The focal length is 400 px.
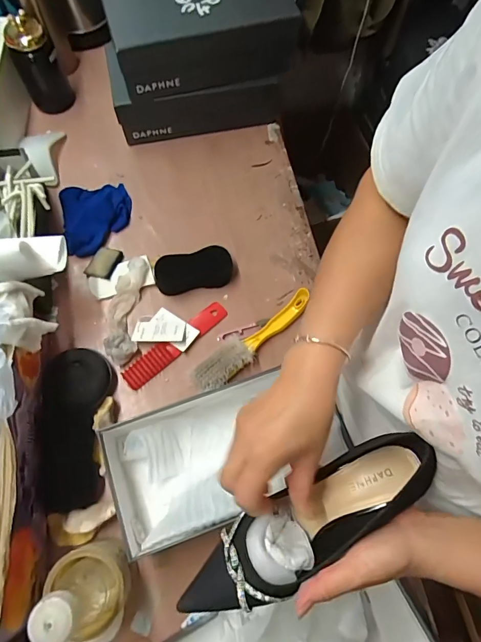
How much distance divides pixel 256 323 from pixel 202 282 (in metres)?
0.112

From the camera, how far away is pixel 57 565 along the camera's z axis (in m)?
0.445

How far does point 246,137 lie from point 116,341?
1.569 feet

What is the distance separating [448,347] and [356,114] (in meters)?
1.164

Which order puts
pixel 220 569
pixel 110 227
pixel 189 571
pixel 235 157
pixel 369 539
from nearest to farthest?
pixel 369 539
pixel 220 569
pixel 189 571
pixel 110 227
pixel 235 157

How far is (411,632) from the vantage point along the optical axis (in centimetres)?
50.5

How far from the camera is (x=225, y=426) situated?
0.585 metres

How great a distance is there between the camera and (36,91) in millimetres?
736

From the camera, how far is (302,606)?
1.057 ft

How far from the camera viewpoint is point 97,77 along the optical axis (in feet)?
2.703

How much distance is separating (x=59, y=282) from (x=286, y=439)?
49.9cm

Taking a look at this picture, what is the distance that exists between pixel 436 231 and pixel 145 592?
21.28 inches

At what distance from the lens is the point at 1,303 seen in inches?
18.94

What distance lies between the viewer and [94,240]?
661 mm

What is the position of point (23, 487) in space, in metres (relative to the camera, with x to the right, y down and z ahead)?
(-0.257, 0.196, 0.469)

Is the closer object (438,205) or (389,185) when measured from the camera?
(438,205)

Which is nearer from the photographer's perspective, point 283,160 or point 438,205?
point 438,205

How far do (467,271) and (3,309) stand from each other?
48.6 centimetres

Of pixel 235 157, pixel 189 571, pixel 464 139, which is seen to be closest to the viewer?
pixel 464 139

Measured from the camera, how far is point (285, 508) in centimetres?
39.0

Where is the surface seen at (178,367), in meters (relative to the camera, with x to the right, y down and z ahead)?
(-0.095, 0.072, 0.609)

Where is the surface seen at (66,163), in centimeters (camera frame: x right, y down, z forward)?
(-32.1, -29.1, 73.2)

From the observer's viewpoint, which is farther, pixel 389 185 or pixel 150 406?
pixel 150 406
